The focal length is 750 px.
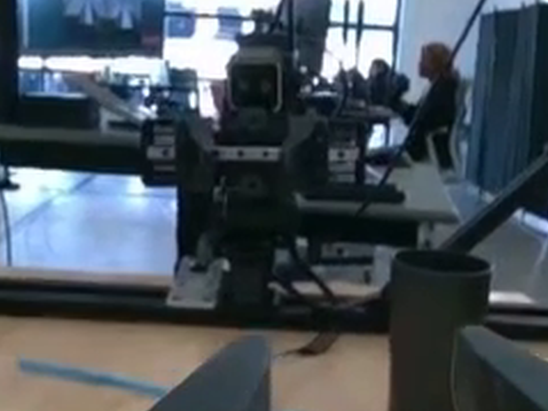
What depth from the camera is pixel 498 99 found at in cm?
423.5

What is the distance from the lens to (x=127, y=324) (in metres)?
0.75

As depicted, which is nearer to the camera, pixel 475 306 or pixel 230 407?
pixel 230 407

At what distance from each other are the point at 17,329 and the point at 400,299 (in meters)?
0.39

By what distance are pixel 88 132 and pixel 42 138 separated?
0.07 m

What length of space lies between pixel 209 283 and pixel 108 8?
0.82m

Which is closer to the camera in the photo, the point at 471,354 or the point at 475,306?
the point at 471,354

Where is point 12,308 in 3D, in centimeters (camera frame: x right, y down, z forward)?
(-26.7, 10.6, 76.1)

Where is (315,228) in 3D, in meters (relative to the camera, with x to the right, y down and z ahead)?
(0.061, 0.034, 1.096)

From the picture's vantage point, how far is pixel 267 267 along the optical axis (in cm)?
78.2

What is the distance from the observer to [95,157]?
1.19 m

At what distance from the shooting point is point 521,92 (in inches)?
157.82

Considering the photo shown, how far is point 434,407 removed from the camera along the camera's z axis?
546mm

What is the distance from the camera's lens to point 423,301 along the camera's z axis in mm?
535

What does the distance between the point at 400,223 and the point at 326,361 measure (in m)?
0.46

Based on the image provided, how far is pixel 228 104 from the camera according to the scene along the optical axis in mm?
623

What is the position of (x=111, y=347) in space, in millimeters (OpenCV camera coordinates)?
(-151, 132, 688)

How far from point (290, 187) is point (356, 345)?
8.87 inches

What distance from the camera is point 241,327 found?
2.500 ft

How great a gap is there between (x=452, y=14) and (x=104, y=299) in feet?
15.06
